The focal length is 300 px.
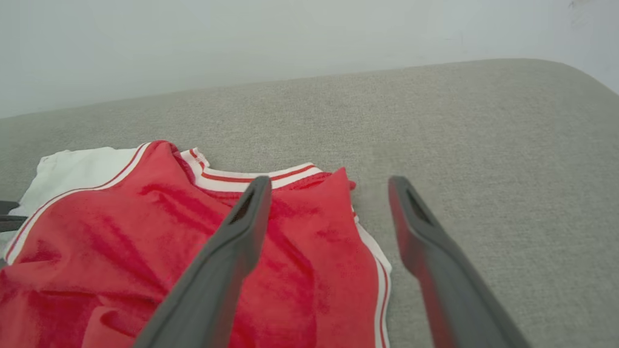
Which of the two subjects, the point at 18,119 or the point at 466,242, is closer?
the point at 466,242

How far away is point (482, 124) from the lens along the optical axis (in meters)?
0.280

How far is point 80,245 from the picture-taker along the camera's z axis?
0.670ft

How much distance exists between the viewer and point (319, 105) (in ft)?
1.136

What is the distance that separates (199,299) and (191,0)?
0.575m

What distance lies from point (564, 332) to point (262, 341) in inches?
6.63

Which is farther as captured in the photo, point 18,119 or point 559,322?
point 18,119

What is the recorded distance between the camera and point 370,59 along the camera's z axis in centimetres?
55.8

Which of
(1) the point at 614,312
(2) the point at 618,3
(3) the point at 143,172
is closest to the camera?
(1) the point at 614,312

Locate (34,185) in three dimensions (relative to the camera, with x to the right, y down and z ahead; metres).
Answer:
(-0.283, 0.012, 0.308)

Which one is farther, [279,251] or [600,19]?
[600,19]

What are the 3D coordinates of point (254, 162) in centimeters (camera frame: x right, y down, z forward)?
(-5.1, -1.1, 28.4)

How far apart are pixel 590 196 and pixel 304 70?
48.3 centimetres

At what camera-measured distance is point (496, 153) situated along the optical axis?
25.1 centimetres

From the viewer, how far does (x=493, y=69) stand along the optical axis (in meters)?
0.372

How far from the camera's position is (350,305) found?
14.7 cm

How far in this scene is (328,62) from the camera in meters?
0.565

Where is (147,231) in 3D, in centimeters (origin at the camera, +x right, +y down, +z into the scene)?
(-11.4, 4.1, 21.4)

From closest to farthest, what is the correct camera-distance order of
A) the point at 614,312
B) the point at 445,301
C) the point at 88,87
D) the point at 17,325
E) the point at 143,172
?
the point at 445,301
the point at 614,312
the point at 17,325
the point at 143,172
the point at 88,87

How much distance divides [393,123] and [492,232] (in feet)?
0.460

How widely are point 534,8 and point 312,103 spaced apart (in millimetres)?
457

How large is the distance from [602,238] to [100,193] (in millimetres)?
374

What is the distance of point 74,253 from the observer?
197 mm
